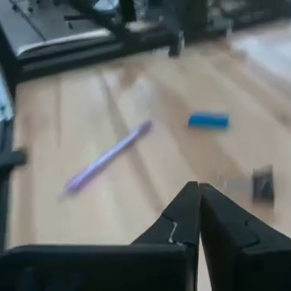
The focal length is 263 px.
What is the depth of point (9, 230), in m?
0.240
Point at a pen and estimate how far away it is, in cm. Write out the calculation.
Position in the image: (108, 156)
Edges: (62, 196), (150, 120)
Span in pixels = sqrt((150 - 62)^2 + (196 - 120)^2) = 116 px
Actual span: about 14.2 cm
Depth = focal length * actual span / span in pixels = 263 * 14.2 / 116 = 32.2 cm
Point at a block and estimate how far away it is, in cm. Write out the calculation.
Position in the image: (207, 121)
Edges: (188, 118), (229, 122)
Span in pixels = sqrt((229 - 188)^2 + (122 - 118)^2) = 41 px
Actual span: about 5.1 cm
Depth = focal length * actual span / span in pixels = 263 * 5.1 / 41 = 32.7 cm
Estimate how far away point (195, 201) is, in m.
0.085
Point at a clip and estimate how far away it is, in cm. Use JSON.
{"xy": [262, 185], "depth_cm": 25.0}
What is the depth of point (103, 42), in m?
0.503
